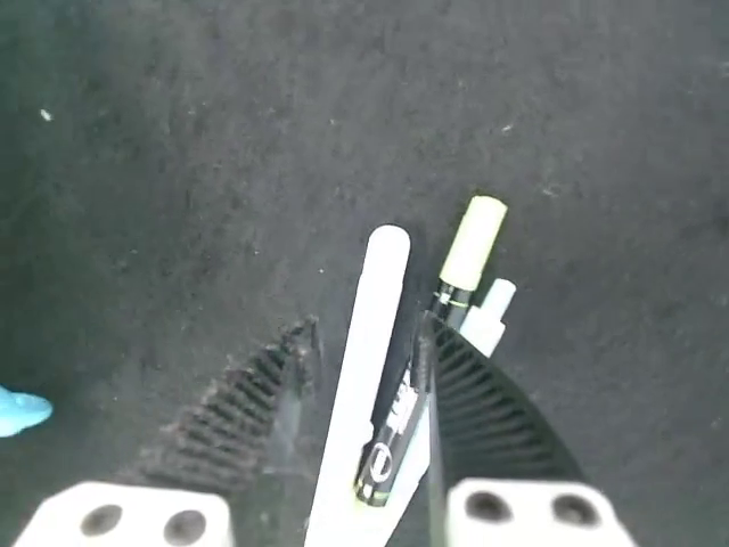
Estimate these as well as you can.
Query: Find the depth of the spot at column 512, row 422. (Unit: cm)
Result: 9.5 cm
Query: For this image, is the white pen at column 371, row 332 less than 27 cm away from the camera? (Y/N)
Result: Y
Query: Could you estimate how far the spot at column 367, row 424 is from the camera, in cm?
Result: 15.7 cm
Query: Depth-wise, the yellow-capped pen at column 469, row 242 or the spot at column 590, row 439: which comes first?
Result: the yellow-capped pen at column 469, row 242
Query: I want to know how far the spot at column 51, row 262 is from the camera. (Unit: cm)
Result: 15.2 cm
